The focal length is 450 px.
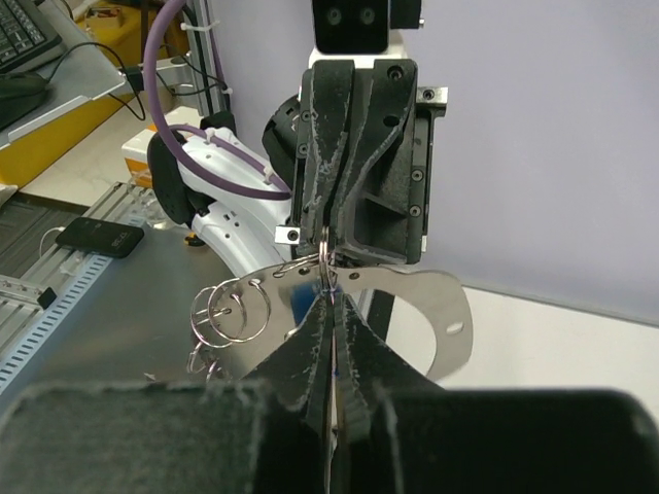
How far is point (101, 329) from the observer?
27.33 inches

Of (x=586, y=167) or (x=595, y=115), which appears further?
(x=586, y=167)

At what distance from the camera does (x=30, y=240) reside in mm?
1935

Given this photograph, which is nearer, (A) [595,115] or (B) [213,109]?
(A) [595,115]

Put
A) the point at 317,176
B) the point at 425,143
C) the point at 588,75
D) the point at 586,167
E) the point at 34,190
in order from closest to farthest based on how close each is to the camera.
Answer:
1. the point at 317,176
2. the point at 425,143
3. the point at 588,75
4. the point at 586,167
5. the point at 34,190

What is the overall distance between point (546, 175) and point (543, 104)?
111 mm

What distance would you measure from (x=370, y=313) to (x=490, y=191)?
10.68 inches

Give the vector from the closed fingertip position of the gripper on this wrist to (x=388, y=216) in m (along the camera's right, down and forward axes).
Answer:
(0.028, -0.034, 0.071)

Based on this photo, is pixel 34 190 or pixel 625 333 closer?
pixel 625 333

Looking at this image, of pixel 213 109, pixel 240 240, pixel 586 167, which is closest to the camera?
pixel 240 240

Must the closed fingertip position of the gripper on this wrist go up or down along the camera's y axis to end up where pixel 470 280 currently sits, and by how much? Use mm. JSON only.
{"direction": "down", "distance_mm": 43}

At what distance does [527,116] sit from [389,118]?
469 mm

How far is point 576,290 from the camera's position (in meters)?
0.771

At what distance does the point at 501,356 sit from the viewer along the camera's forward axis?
67.3cm

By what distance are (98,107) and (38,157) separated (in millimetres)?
461

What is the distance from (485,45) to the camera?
0.551 metres

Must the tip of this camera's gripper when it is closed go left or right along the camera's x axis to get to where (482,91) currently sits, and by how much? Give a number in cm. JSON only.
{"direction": "right", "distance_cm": 20.3}

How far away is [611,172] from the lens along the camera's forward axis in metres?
0.613

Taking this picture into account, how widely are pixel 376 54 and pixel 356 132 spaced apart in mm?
76

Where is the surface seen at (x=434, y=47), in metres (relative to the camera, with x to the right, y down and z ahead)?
(0.135, -0.258, 0.572)

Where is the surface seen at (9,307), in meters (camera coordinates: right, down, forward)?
(-0.516, 0.097, 0.720)

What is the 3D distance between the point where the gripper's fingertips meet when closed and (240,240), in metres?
0.368

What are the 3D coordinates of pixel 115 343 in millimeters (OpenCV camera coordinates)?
(-324, 146, 677)

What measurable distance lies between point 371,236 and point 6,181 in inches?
95.64

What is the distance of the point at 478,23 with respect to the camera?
538 millimetres

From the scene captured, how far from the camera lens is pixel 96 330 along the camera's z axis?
0.692 metres

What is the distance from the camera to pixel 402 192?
0.727 feet
